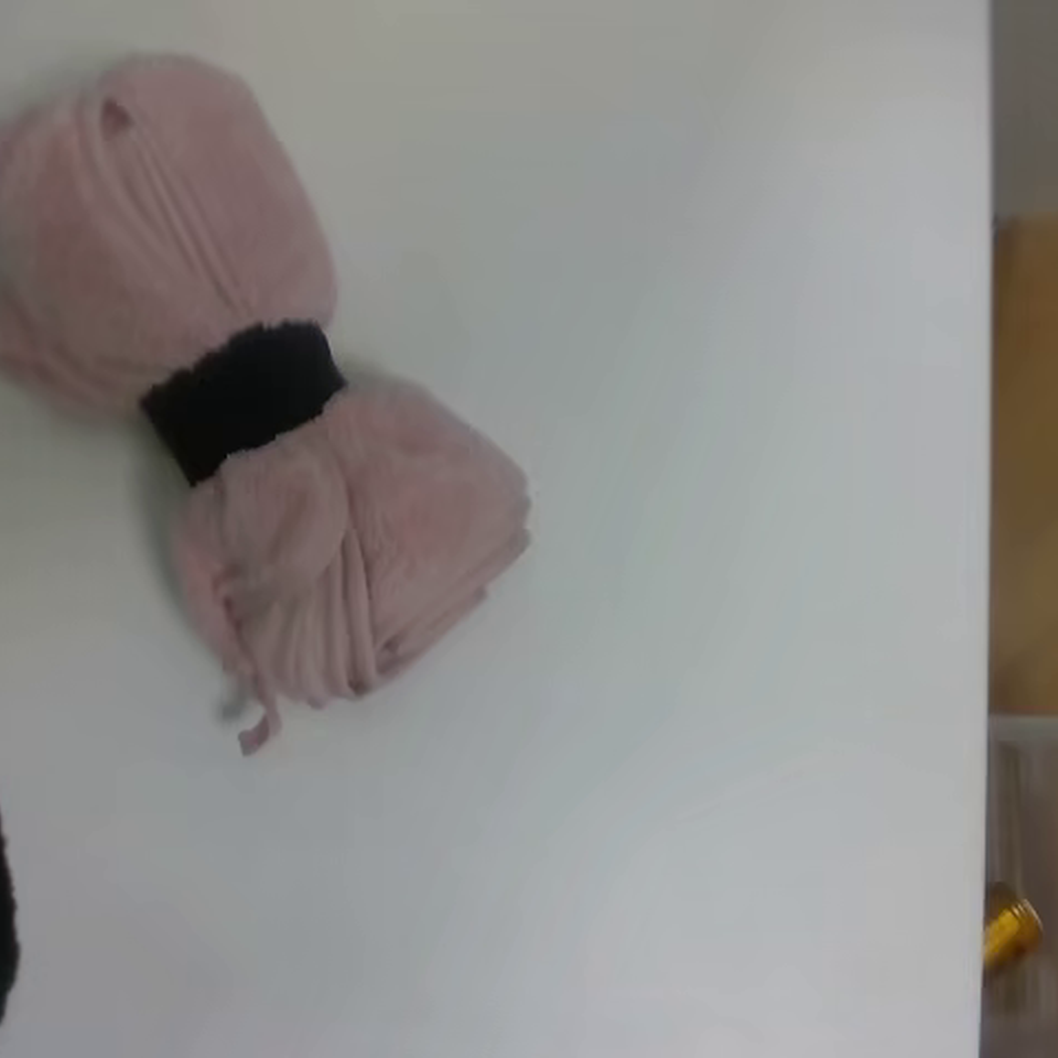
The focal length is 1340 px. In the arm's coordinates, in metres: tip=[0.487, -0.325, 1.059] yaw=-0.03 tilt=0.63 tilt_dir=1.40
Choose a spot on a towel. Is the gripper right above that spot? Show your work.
Towel: pixel (254, 397)
Where the gripper would land: (414, 848)
Gap right in the picture ≈ -0.049 m
Gap up in the picture ≈ 0.120 m
Picture right, in the arm's axes = (cos(yaw), sin(yaw)) = (cos(-0.03), sin(-0.03)) = (1.000, -0.030)
Picture up, in the arm's axes = (-sin(yaw), cos(yaw)) = (0.030, 1.000)
Move = gap right * picture right + gap up * picture up = -0.049 * (1.000, -0.030) + 0.120 * (0.030, 1.000) = (-0.045, 0.121) m
Target = tip + move = (0.487, -0.325) + (-0.045, 0.121) = (0.442, -0.204) m
Length of the move = sqrt((-0.045)^2 + 0.121^2) = 0.129 m
Lined up (within 0.02 m)? 0.129 >= 0.02, so no
